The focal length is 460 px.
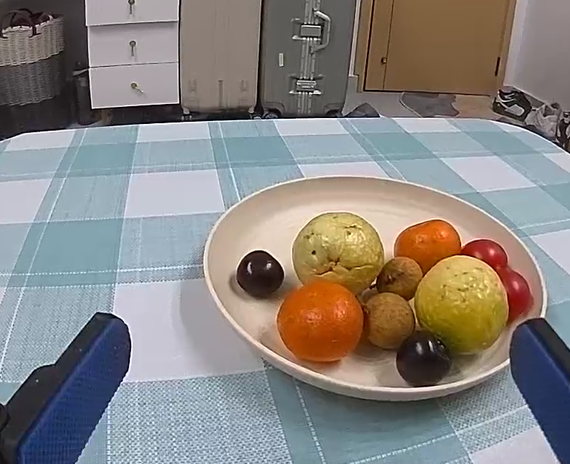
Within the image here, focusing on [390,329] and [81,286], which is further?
[81,286]

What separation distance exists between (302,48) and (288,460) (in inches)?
63.44

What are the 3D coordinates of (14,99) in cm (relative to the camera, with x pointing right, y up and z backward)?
(-103.6, 46.9, -145.5)

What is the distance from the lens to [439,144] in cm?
48.2

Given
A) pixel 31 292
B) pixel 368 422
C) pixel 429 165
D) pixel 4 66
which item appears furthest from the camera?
pixel 4 66

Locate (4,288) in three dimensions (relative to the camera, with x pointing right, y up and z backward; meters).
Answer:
(-0.178, -0.040, -0.250)

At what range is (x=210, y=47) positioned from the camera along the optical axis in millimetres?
1553

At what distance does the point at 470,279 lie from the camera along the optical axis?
0.20 metres

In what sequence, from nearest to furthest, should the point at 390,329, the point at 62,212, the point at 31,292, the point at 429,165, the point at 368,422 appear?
the point at 368,422 → the point at 390,329 → the point at 31,292 → the point at 62,212 → the point at 429,165

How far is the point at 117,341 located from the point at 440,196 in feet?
0.89

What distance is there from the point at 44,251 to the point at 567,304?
1.162 feet

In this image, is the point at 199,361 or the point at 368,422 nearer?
the point at 368,422

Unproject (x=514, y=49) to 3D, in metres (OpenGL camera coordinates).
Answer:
(1.348, 1.054, -2.282)

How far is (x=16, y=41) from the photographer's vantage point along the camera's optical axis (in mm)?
1320

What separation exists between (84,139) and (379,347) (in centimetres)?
37.8

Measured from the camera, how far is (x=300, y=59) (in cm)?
161.6

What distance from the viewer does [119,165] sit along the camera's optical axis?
1.309 feet

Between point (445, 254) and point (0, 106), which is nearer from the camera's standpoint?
point (445, 254)

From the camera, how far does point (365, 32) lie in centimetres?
212.4

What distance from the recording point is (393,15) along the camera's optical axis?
209.8 centimetres

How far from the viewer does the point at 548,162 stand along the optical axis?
1.500 ft

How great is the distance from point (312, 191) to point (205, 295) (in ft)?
0.38

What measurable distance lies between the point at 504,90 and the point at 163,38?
1989mm
